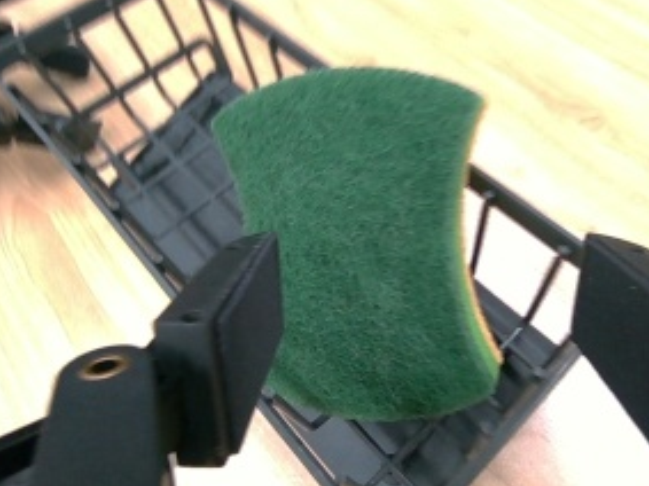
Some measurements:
> is there a sponge here
(Y/N)
Y
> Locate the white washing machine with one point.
I can't answer that: there isn't a white washing machine in the photo.
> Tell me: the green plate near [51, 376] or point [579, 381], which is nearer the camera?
No green plate in view, so I can't say.
> How much distance separates the camera from point [457, 102]?
As far as I can tell, point [457, 102] is 12.3 cm from the camera.
